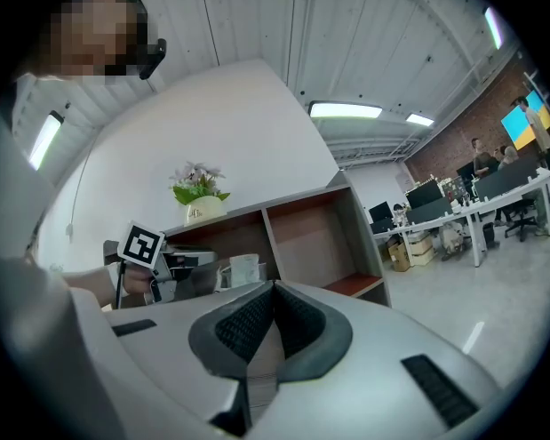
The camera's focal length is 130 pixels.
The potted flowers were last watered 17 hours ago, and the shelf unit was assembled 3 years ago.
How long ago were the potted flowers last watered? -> 17 hours ago
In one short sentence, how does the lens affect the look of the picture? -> The wide fisheye lens bends straight lines and leaves dark, rounded corners.
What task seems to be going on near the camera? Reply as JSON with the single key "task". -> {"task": "using hand-held grippers to handle items at a shelf unit"}
closest to cam between the spot at pixel (188,228) and the spot at pixel (353,140)? -> the spot at pixel (188,228)
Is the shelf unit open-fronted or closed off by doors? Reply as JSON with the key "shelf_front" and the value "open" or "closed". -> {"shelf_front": "open"}
